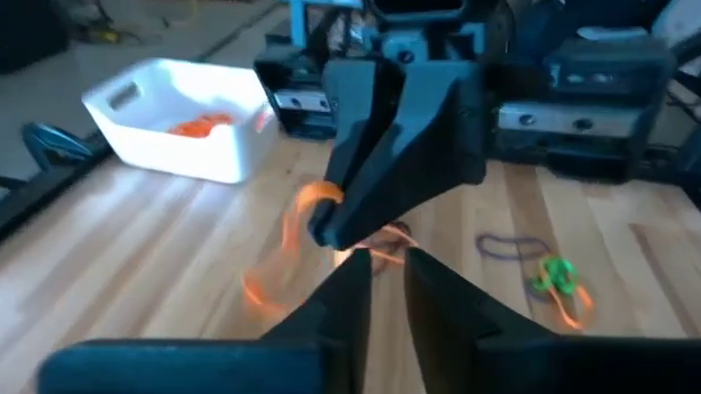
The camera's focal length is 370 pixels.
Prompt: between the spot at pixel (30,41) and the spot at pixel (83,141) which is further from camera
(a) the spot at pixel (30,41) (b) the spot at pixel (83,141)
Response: a

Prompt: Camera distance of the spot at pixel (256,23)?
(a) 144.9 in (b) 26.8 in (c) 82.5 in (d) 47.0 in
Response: a

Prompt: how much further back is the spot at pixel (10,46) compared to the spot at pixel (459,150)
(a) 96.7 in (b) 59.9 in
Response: a

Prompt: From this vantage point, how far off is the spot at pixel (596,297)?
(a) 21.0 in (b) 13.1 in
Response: b

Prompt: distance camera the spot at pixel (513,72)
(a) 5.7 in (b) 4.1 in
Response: a

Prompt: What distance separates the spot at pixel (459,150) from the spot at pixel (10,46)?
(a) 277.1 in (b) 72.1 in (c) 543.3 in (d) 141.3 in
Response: d

